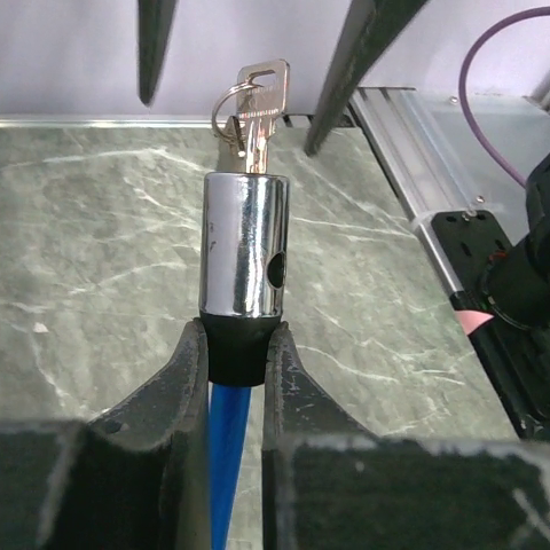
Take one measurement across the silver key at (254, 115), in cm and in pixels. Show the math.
True span ≈ 1.1 cm
Edge pixels: (239, 115), (278, 116)
Span in the image = √((278 − 239)² + (116 − 115)²) = 39 px
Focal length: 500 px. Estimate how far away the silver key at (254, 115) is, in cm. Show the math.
Distance from the camera = focal length × true span ÷ span in the image = 500 × 1.1 ÷ 39 = 14.1 cm
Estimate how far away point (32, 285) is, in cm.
34.2
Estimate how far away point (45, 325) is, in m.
0.328
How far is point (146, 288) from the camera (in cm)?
36.1
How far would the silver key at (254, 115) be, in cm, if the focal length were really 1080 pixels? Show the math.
Distance from the camera = focal length × true span ÷ span in the image = 1080 × 1.1 ÷ 39 = 30.5 cm
